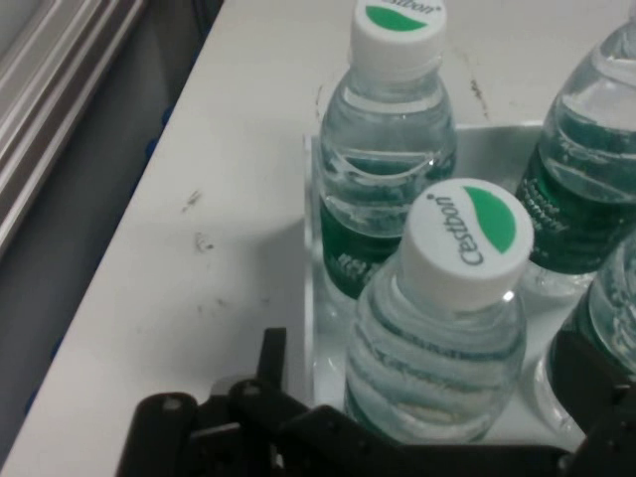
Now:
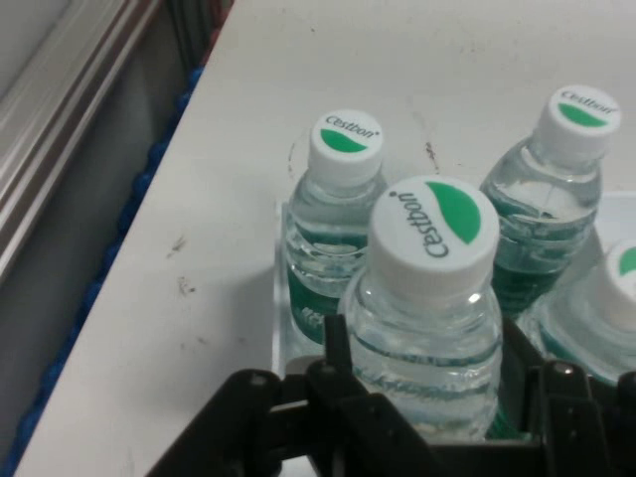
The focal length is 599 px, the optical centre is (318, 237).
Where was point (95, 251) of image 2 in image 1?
[109, 223]
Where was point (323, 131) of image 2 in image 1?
[369, 8]
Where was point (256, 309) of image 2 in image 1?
[283, 267]
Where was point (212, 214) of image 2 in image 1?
[230, 164]
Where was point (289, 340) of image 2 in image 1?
[322, 300]
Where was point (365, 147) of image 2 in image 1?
[423, 24]
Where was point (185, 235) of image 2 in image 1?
[201, 187]
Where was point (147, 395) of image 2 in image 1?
[160, 363]
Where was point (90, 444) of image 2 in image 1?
[96, 419]
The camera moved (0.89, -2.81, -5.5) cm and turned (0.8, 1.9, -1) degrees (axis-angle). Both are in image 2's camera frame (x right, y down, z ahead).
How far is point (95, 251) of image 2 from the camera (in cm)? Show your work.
Match in image 1: (109, 223)
Lens distortion: small
Without the rotation = (109, 223) rotated by (-0.8, -1.9, 1) degrees = (87, 227)
Shift in y = 227 - 251 = -24 px
Pixels from centre = 227 - 237 = -10 px
Depth = (focal length * move down - pixels from centre * move ahead) / shift = (599 * (-2.81) - (-10) * (-5.5)) / (-24) = (-1683.19 - 55) / (-24) = -1738.19 / (-24) = 72.4 cm
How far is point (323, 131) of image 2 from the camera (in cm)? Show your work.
Match in image 1: (369, 8)
Lens distortion: small
Without the rotation = (369, 8) rotated by (-0.8, -1.9, 1) degrees = (353, 19)
Shift in y = 19 - 131 = -112 px
Pixels from centre = 19 - 237 = -218 px
Depth = (focal length * move down - pixels from centre * move ahead) / shift = (599 * (-2.81) - (-218) * (-5.5)) / (-112) = (-1683.19 - 1199) / (-112) = -2882.19 / (-112) = 25.7 cm
